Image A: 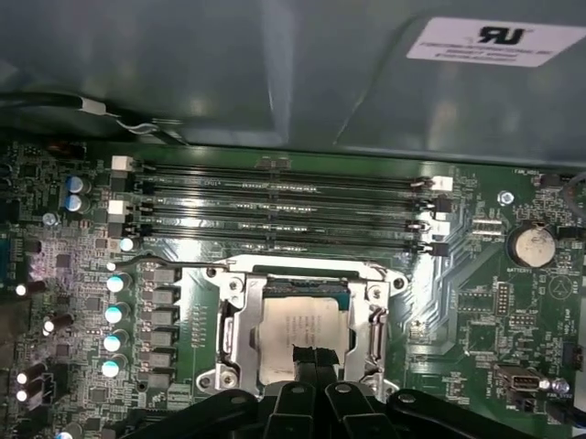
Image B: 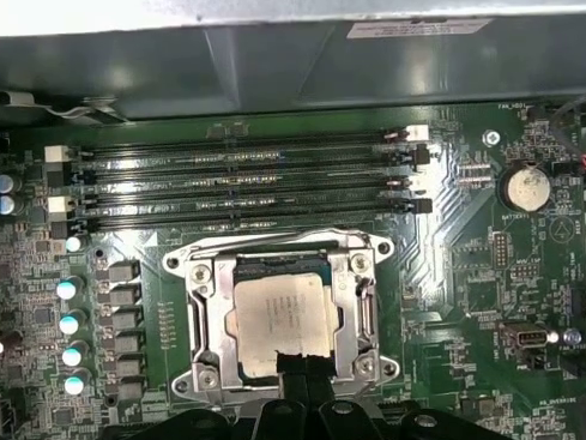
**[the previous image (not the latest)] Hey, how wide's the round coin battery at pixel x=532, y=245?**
0.9 inches

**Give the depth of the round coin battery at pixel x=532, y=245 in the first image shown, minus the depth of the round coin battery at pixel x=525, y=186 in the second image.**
-1.3 inches

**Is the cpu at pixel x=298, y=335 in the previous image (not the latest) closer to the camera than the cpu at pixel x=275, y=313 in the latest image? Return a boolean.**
True

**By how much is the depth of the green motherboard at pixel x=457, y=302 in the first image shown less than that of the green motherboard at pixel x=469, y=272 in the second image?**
1.3 inches

